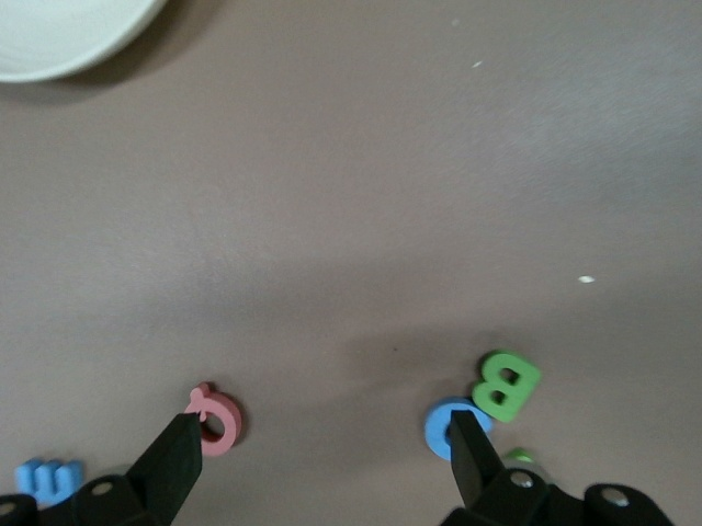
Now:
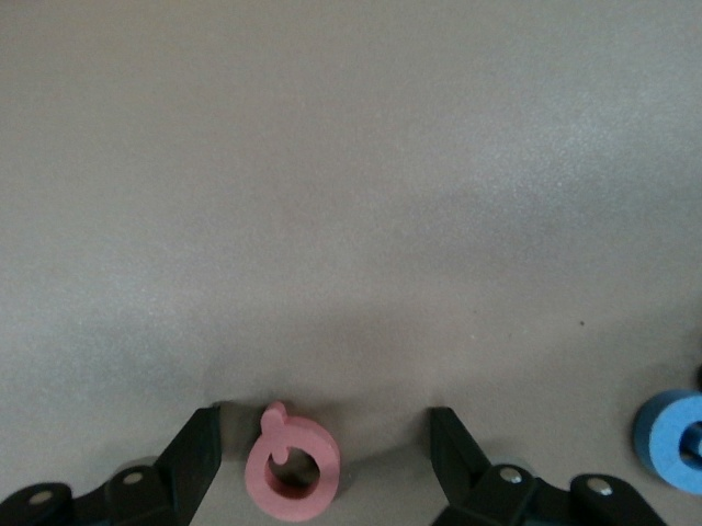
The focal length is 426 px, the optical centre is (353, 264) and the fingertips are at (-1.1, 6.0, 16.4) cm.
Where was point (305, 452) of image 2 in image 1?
[220, 415]
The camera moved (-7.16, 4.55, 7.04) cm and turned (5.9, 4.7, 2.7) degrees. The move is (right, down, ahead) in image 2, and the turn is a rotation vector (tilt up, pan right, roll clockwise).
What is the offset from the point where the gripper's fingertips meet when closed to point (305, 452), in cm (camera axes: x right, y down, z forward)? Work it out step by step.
Match in image 1: (220, 415)
Lens distortion: small
Without the rotation = (220, 415) rotated by (-5.9, -4.7, -2.7) degrees = (182, 479)
Parallax in x = 182 - 305 = -123 px
Pixels from centre = 182 - 353 = -171 px
Depth = (focal length × move right - pixels from centre × move ahead) / parallax = (426 × (-7.16) - (-171) × 7.04) / (-123) = (-3050.16 - (-1203.84)) / (-123) = -1846.32 / (-123) = 15.0 cm
Right of the camera = (x - centre x) × depth / focal length = (305 - 353) × 15.0 / 426 = -1.7 cm
Down from the camera = (y - centre y) × depth / focal length = (452 - 264) × 15.0 / 426 = 6.6 cm
From the fingertips = (right, down, depth) - fingertips = (-1.7, 6.6, 15.0) - (-1.1, 6.0, 16.4) = (-0.6, 0.6, -1.4) cm
Between the fingers? yes
